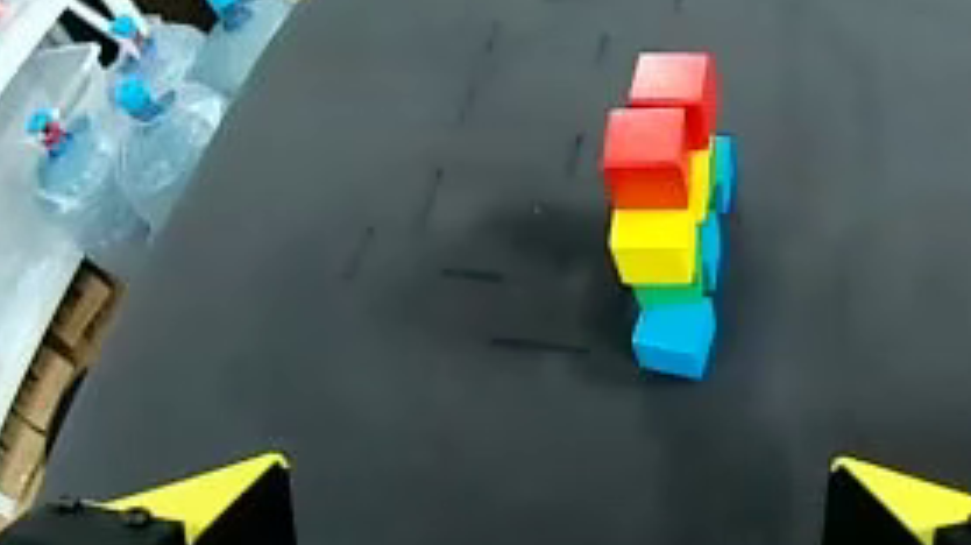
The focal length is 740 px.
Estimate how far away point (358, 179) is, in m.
0.470
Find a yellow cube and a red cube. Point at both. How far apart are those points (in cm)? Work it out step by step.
Yellow cube: pixel (654, 239), depth ≈ 28.6 cm
Red cube: pixel (647, 158), depth ≈ 27.2 cm
Gap in the image plane ≈ 3.1 cm
Depth gap = 28.6 - 27.2 = 1.4 cm
Distance = sqrt(gap in the image plane^2 + depth gap^2) = sqrt(3.1^2 + 1.4^2) = 3.4 cm
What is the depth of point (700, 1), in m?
0.496
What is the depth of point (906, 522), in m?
0.075
